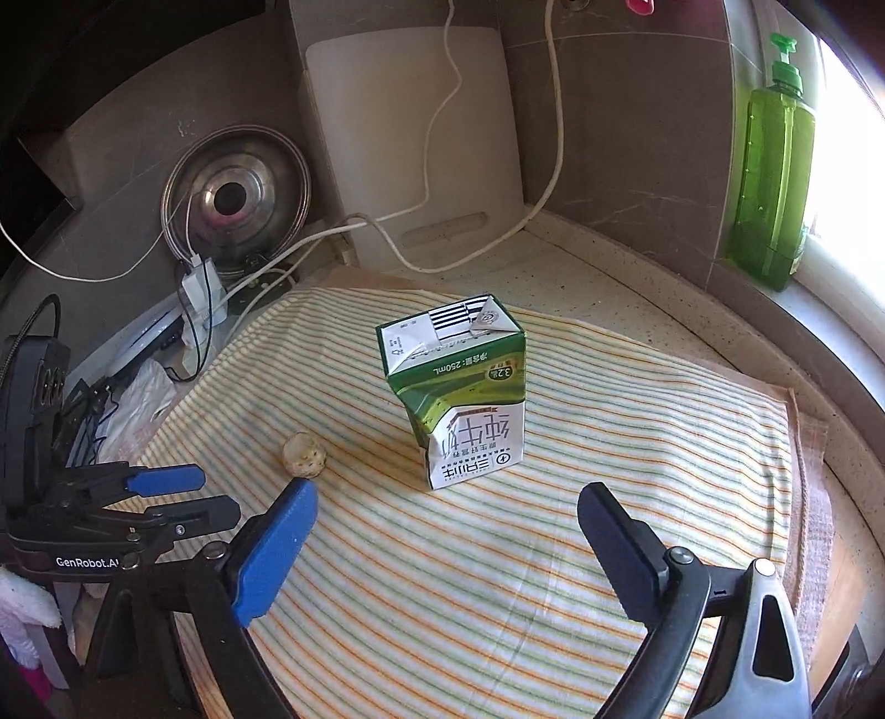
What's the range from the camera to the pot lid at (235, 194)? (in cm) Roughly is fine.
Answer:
45 cm
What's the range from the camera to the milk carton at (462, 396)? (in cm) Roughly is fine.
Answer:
16 cm
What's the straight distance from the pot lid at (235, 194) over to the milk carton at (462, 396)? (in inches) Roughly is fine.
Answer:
23 in
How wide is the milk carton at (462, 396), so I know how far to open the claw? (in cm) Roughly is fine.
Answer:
6 cm
